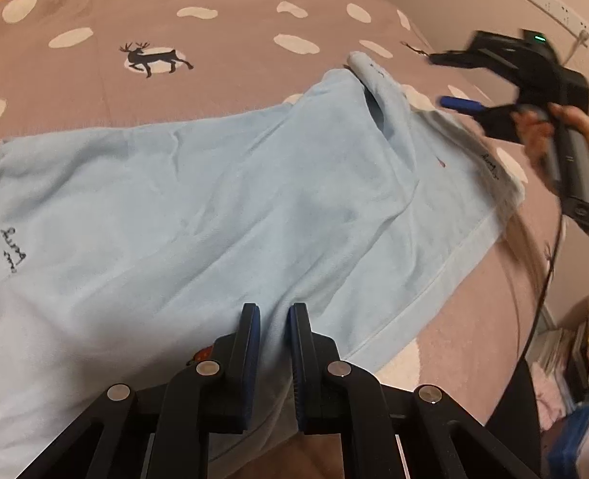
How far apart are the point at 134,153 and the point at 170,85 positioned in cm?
10.6

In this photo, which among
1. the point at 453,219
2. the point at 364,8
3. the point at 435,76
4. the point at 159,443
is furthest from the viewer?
the point at 364,8

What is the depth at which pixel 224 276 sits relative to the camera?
0.132m

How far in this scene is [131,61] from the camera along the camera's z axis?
23.0 cm

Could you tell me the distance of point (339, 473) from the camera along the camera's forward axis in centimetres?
9.9

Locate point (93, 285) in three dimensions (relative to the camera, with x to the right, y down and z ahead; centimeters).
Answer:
(-9.0, 2.1, 11.0)

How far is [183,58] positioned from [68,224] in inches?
8.98

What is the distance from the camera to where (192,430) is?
0.173 feet

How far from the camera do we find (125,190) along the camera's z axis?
0.141m

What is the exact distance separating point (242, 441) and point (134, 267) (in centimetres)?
8.9

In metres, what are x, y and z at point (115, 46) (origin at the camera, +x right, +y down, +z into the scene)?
(-0.206, -0.225, 0.242)

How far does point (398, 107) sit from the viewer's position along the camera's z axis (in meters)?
0.236

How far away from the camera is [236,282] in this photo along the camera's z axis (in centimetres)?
13.2

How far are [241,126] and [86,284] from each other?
0.456 ft

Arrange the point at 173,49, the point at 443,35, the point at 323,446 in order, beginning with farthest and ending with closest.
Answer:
the point at 443,35
the point at 173,49
the point at 323,446

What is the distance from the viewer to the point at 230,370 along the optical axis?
0.078 meters

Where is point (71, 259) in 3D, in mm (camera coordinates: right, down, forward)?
(-106, 10, 112)

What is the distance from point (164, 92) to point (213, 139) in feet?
0.290

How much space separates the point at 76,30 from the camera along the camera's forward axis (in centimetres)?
24.8

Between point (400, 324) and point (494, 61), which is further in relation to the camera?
point (494, 61)

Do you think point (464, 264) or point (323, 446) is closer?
point (323, 446)

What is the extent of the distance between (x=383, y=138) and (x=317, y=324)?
150mm

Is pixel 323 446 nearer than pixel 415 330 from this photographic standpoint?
Yes
